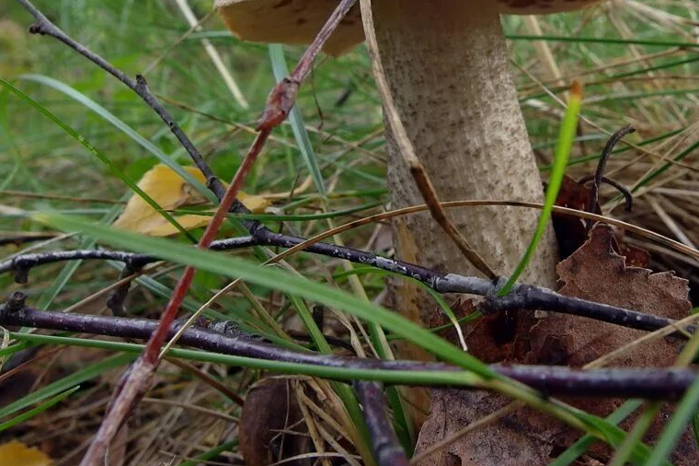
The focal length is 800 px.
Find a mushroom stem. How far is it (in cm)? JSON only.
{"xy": [458, 124], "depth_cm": 17.9}
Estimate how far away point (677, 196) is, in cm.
22.8
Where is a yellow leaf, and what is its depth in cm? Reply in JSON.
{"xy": [172, 201], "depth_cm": 20.4}
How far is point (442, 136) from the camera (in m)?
0.179
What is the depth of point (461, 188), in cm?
17.9
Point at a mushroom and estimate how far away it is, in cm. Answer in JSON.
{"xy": [437, 5], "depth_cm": 17.4}
